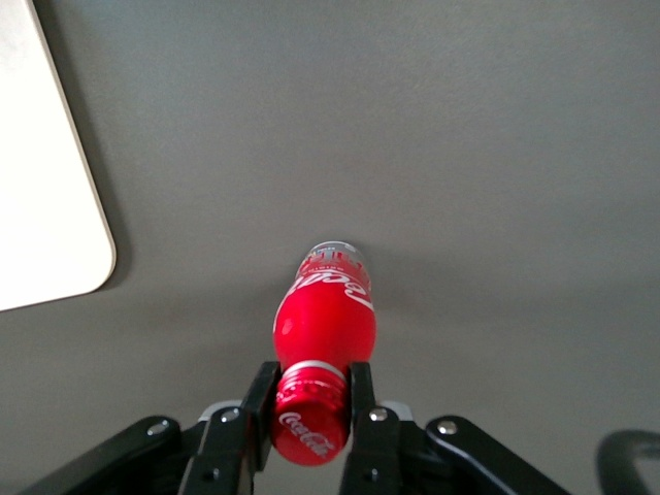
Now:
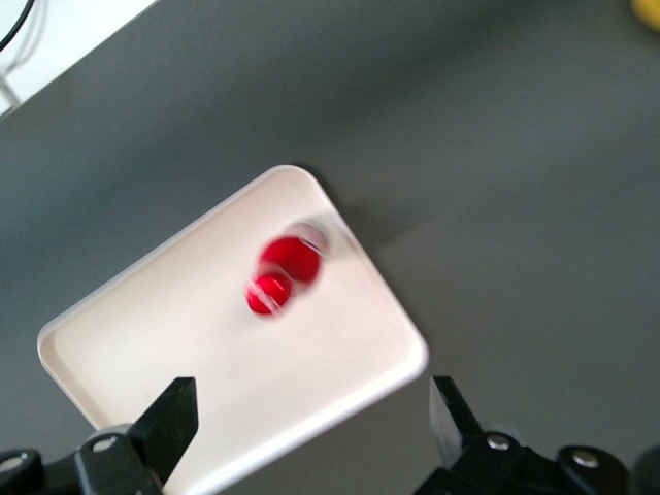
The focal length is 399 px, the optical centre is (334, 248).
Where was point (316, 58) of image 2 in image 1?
out of view
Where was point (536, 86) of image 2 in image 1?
out of view
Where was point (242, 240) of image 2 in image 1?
out of view
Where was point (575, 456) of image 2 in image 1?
on the gripper
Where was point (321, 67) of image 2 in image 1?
out of view
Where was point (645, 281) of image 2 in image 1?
[441, 287]
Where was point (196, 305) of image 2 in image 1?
out of view
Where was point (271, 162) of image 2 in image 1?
out of view
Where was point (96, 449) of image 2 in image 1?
on the gripper
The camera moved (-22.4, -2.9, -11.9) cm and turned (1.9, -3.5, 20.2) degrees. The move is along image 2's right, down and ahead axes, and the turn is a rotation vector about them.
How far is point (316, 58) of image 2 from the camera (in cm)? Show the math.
Match in image 1: out of view, so can't triangulate
Depth ≈ 39.1 cm
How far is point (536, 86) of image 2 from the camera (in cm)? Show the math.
Match in image 1: out of view, so can't triangulate
Depth ≈ 39.0 cm
